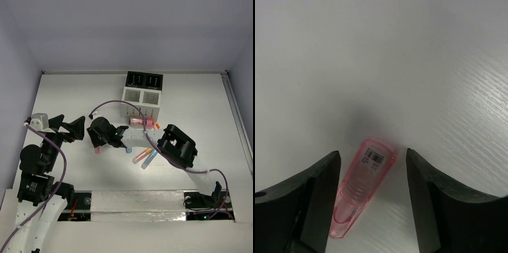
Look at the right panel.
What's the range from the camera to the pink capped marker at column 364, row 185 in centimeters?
Maybe 14.4 cm.
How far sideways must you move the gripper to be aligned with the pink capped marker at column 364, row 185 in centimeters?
About 0.6 cm left.
